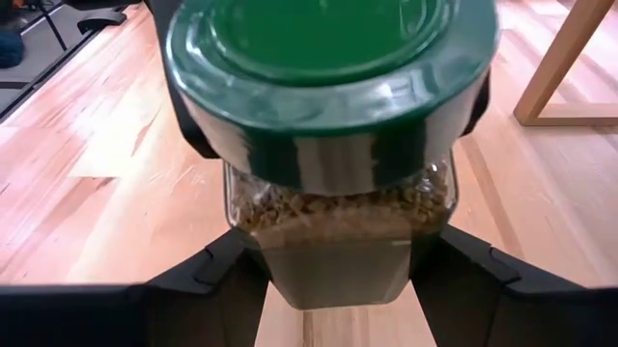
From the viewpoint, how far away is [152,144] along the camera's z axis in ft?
0.832

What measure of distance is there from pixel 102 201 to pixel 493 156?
0.930 feet

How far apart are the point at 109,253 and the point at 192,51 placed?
0.598 feet

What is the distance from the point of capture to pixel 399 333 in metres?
0.153

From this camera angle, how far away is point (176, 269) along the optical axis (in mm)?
65

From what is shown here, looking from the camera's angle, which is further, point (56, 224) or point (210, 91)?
point (56, 224)

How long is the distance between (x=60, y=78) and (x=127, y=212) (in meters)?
0.221

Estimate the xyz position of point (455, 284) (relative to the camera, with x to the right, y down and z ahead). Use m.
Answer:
(0.034, 0.026, 0.072)

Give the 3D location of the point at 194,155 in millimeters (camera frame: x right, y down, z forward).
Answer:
(-89, -14, 244)

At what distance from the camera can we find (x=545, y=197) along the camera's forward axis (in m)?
0.206

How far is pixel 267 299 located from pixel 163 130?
17.5 centimetres

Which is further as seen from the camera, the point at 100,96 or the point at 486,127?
the point at 100,96

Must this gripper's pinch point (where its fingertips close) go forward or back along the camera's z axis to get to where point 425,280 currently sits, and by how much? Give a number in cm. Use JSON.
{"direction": "back", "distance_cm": 2.2}

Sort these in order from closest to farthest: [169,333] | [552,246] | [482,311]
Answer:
[169,333] → [482,311] → [552,246]

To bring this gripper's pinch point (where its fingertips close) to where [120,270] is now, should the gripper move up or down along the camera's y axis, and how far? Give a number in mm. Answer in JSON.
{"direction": "down", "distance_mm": 38}

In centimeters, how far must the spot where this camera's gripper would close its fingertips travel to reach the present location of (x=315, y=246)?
4.0

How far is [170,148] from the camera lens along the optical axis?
0.819 ft

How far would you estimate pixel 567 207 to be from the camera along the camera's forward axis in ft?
0.657

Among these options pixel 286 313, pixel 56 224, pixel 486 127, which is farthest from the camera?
pixel 486 127

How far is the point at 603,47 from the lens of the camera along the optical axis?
339mm

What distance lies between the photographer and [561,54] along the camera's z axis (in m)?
0.220

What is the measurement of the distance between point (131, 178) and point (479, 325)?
0.235 m

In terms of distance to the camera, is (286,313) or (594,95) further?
(594,95)

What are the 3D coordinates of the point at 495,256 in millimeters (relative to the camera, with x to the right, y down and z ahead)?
(42, 19, 69)

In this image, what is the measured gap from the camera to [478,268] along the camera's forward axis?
6.4cm

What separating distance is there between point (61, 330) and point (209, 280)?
27 millimetres

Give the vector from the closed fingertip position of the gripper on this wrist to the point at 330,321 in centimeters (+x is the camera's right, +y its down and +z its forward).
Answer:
(0.1, 5.6, 4.8)
